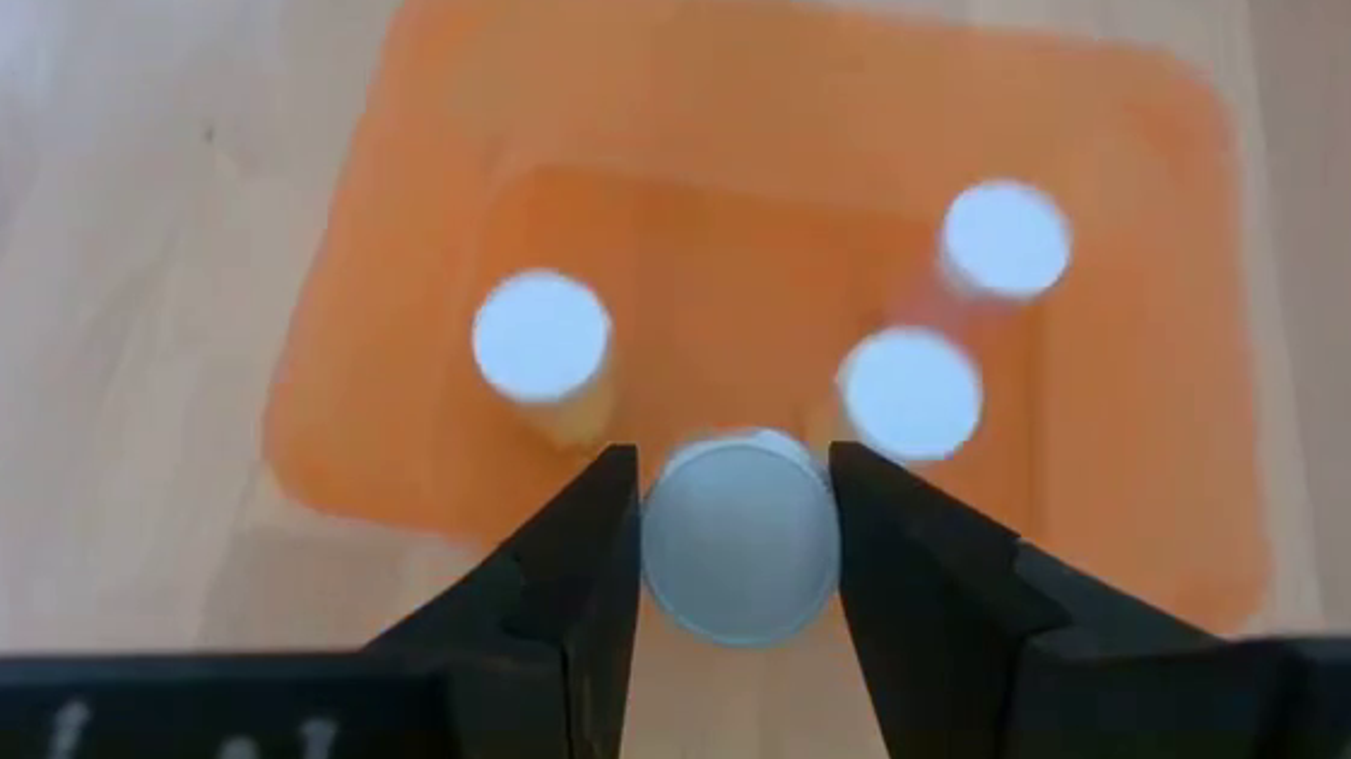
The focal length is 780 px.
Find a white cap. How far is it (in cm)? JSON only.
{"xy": [740, 524], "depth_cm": 9.7}
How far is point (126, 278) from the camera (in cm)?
22.7
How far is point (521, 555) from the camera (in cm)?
7.3
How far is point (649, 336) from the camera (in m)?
0.22
